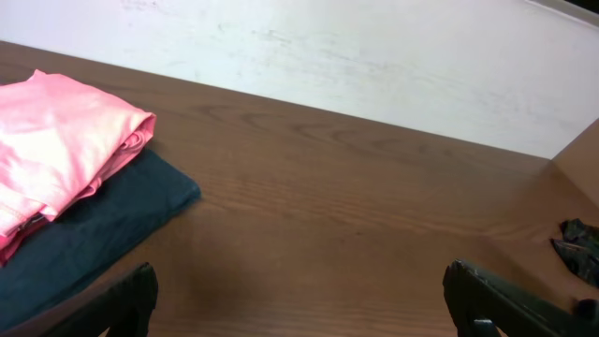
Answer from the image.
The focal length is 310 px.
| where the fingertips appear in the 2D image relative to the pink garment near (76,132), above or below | below |
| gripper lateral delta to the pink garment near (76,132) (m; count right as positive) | -0.24 |
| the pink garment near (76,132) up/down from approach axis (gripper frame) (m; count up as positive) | -0.03 |
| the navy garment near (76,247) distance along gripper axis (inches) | 6 |
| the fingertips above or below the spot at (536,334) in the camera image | above |
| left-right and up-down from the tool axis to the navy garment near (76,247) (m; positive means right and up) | (-0.22, -0.13) |
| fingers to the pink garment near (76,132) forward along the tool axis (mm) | 232 |
